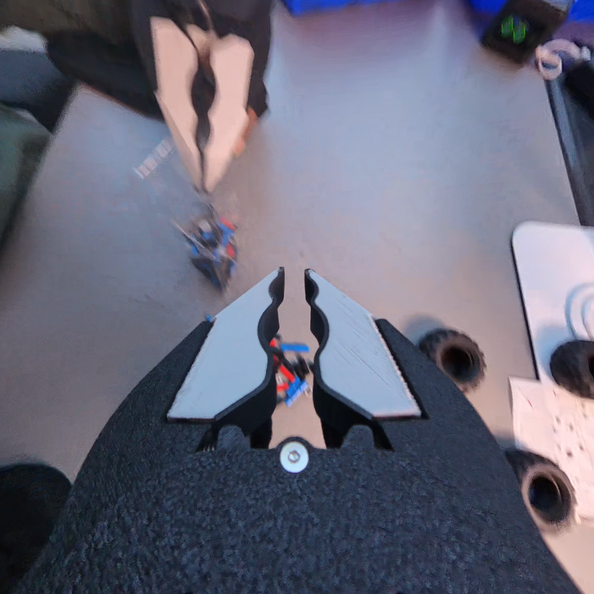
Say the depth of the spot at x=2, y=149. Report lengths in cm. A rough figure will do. ~22 cm.
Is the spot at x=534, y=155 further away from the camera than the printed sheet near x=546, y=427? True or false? True.
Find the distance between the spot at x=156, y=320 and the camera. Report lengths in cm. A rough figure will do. ~21 cm.
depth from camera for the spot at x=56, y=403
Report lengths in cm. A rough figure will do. ~19 cm.
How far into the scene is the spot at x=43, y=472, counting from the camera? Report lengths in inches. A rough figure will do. ~7 in.
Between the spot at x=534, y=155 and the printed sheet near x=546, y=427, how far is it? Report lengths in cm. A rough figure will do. ~32 cm.
